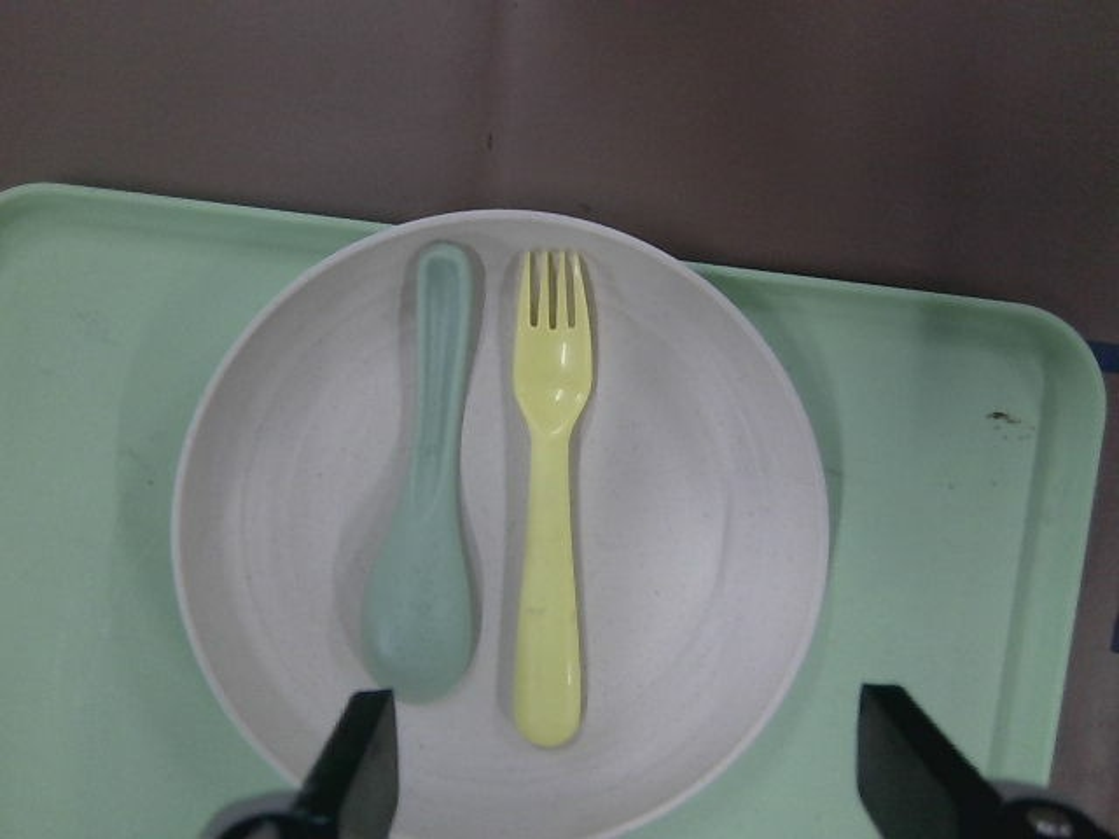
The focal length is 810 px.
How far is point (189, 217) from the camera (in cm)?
26.0
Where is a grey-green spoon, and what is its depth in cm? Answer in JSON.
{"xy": [429, 525], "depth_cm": 26.3}
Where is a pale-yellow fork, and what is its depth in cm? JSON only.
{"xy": [555, 507], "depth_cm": 26.2}
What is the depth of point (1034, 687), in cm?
27.9
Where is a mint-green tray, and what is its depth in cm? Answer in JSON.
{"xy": [946, 437], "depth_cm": 27.7}
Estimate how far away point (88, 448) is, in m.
0.263
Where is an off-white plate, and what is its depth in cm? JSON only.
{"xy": [700, 525], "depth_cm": 27.2}
